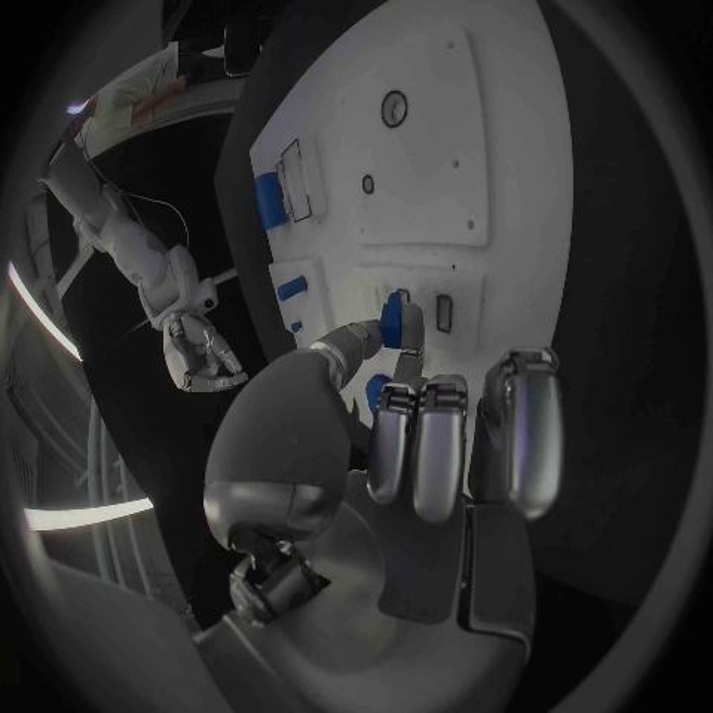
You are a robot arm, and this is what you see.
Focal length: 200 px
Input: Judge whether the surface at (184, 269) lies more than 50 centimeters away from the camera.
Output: No
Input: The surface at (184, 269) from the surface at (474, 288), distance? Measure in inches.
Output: Approximately 15.7 inches
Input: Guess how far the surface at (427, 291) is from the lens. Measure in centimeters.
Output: Approximately 13.5 centimeters
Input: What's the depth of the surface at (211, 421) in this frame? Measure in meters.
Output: Approximately 1.029 meters
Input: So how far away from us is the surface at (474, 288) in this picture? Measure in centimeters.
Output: Approximately 11.0 centimeters
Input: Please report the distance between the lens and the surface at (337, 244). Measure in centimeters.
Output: Approximately 19.1 centimeters
